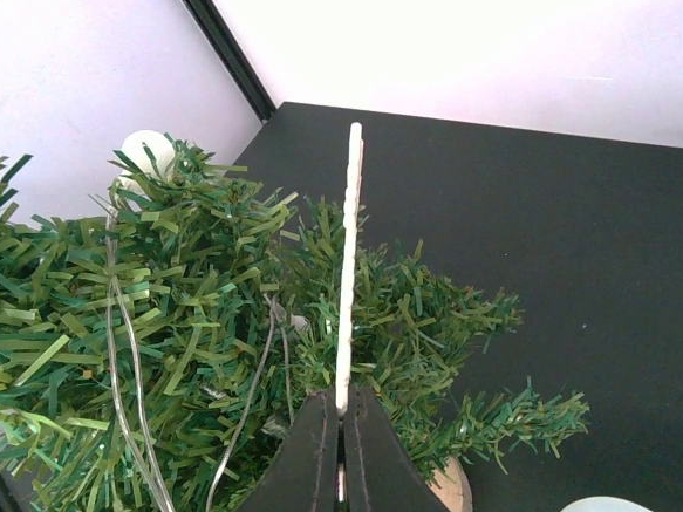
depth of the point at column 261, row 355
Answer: 0.165m.
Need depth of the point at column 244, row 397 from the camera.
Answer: 0.154m.
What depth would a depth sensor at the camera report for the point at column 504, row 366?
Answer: 0.430m.
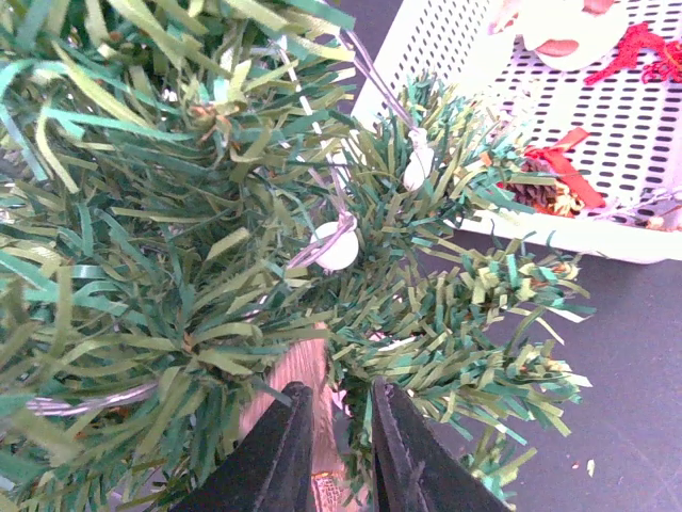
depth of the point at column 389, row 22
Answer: 0.514m.
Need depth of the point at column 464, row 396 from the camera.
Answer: 0.106m.
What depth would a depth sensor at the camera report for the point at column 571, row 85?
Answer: 0.375m.
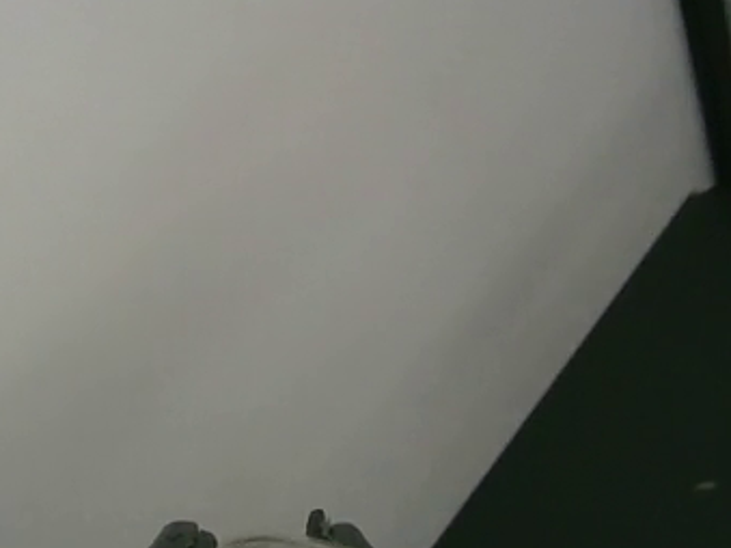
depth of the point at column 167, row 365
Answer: 0.431m.
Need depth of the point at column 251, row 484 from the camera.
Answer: 0.482m.
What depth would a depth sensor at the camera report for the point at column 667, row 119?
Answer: 0.778m.
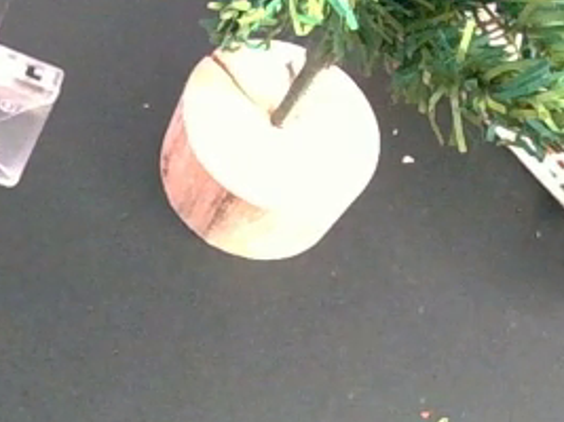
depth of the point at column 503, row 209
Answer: 0.462m.
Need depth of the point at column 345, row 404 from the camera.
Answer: 0.382m.
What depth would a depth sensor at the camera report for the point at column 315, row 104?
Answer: 0.390m.
